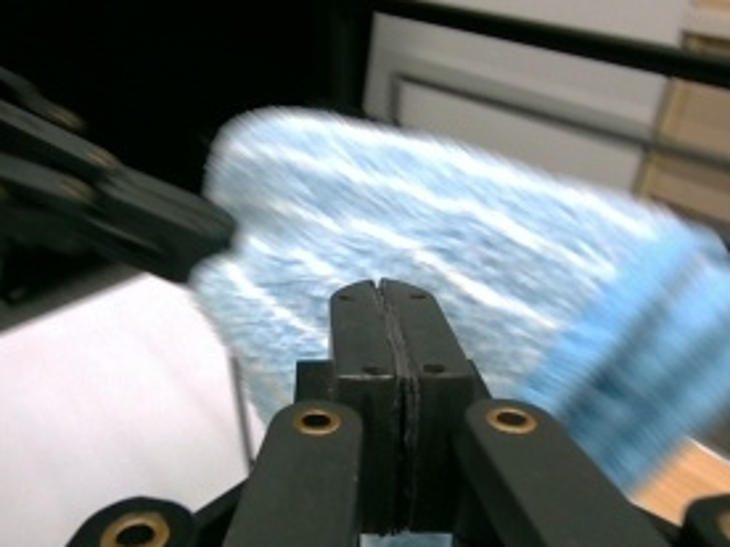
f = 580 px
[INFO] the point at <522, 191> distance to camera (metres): 0.129
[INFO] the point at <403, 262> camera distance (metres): 0.136
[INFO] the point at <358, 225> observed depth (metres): 0.153
